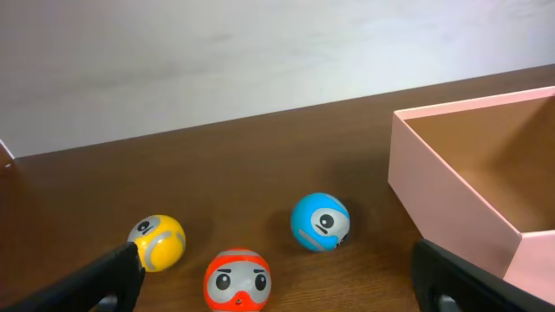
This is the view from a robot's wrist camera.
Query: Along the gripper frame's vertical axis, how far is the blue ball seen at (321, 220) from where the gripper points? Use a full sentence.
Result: In gripper coordinates, the vertical correction needed to align with the blue ball seen at (321, 220) is 97 mm down.
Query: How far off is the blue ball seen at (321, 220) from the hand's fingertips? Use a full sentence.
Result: The separation between the fingertips and the blue ball seen at (321, 220) measures 175 mm.
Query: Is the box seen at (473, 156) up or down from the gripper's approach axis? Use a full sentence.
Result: To aim directly at the box seen at (473, 156), the end effector must shift, in its own frame, down.
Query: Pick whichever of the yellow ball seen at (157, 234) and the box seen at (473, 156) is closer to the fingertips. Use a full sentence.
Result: Of the yellow ball seen at (157, 234) and the box, the one closer to the gripper's fingertips is the yellow ball.
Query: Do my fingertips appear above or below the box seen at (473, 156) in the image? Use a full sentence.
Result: In the image, the fingertips are below the box seen at (473, 156).
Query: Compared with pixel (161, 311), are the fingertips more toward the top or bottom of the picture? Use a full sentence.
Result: The fingertips are closer to the top edge than pixel (161, 311).
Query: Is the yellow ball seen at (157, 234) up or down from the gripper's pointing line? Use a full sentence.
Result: In the end effector's frame, pointing straight at the yellow ball seen at (157, 234) requires the gripper to move down.
